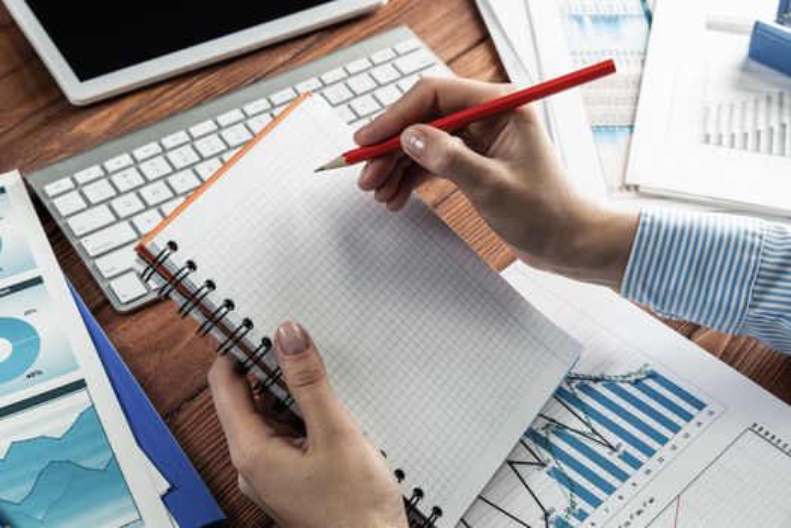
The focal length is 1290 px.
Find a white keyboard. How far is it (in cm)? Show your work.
Location: (203, 148)
Opposite edges: (64, 230), (417, 39)
Apparent size = sqrt((417 - 64)**2 + (230 - 39)**2) = 401 px
Actual size ~ 25.4 cm
Depth = focal length * actual size / apparent size = 1290 * 25.4 / 401 = 81.7 cm
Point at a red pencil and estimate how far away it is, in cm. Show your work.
Location: (482, 112)
Opposite edges: (316, 169), (615, 64)
Apparent size = sqrt((615 - 316)**2 + (169 - 64)**2) = 317 px
Actual size ~ 17.9 cm
Depth = focal length * actual size / apparent size = 1290 * 17.9 / 317 = 72.8 cm
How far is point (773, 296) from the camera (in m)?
0.759
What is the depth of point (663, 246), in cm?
76.6
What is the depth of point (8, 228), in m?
0.781
